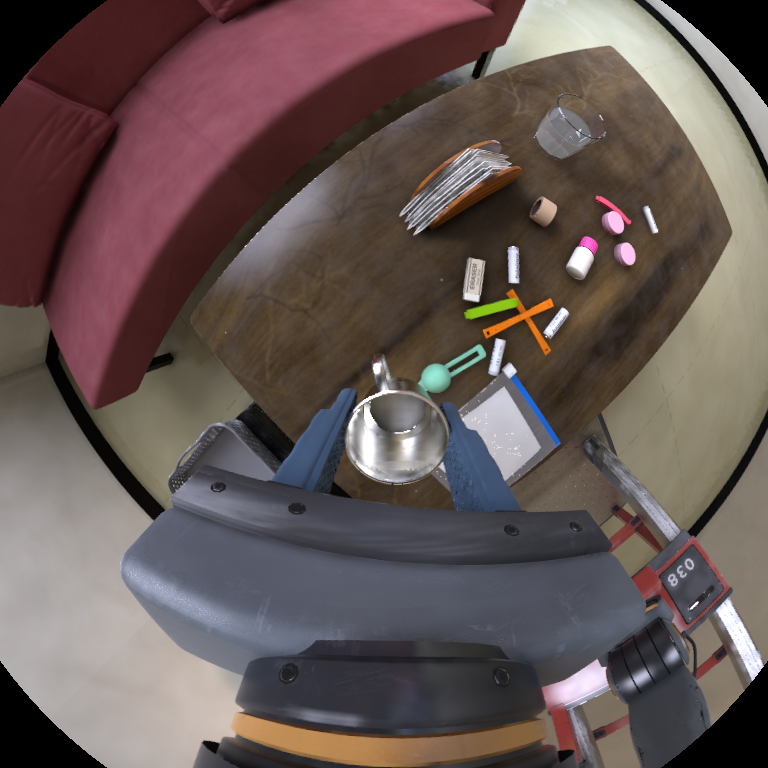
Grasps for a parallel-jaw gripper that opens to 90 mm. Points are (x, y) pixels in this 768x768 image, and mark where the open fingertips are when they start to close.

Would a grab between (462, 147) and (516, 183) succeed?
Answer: Yes

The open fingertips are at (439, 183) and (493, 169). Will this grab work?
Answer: No

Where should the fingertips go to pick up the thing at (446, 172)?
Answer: [[447, 154], [486, 199]]

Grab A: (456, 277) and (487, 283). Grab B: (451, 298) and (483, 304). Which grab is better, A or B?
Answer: A

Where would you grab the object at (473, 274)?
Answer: [[456, 276], [487, 282]]

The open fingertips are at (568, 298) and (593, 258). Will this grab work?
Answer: No

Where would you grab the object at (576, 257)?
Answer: [[569, 283], [584, 232]]

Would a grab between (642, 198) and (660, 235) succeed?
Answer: No

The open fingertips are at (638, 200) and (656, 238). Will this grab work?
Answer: Yes

